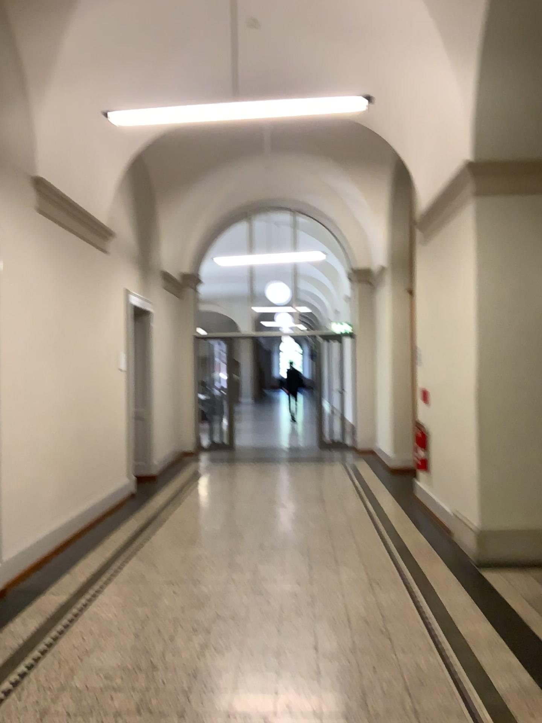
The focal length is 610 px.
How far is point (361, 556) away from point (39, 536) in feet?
8.13

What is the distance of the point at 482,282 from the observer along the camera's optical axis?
4586 mm

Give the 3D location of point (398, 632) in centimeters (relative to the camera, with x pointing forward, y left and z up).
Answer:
(338, -70, -152)

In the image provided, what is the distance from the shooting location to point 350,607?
3.77m

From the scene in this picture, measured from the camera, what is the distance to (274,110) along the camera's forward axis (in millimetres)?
3400

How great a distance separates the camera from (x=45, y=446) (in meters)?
4.83

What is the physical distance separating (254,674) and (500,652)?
1278mm

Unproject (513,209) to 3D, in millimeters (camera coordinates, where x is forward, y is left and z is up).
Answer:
(4664, -1861, 1158)

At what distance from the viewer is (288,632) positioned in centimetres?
340

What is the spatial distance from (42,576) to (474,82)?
4.80 meters

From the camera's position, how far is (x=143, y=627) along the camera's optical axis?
11.5 feet

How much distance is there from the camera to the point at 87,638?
3.36 metres

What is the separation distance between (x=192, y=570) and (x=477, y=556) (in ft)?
7.00

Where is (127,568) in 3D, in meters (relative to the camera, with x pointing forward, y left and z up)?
(4.48, 1.07, -1.54)

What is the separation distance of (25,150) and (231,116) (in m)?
2.10

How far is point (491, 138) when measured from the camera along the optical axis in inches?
181

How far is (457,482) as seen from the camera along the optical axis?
4.99m
